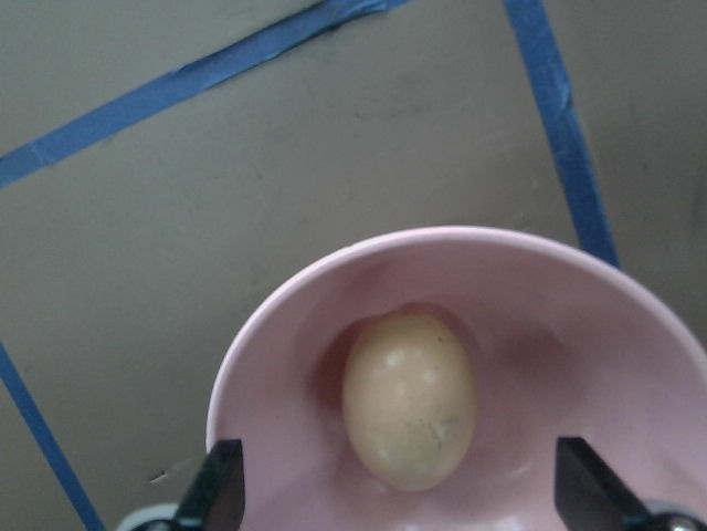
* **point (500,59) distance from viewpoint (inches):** 6.2
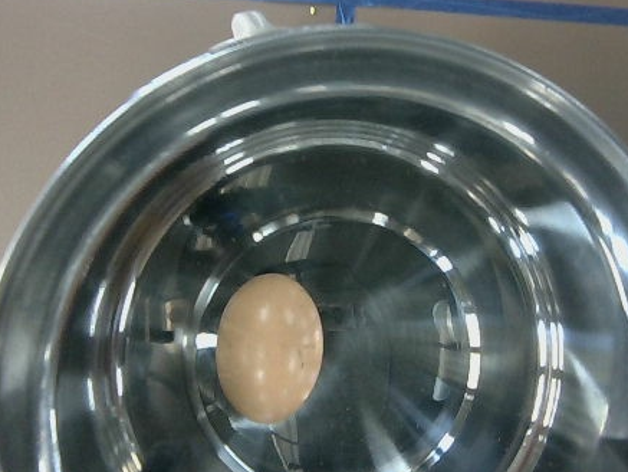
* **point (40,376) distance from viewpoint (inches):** 8.2
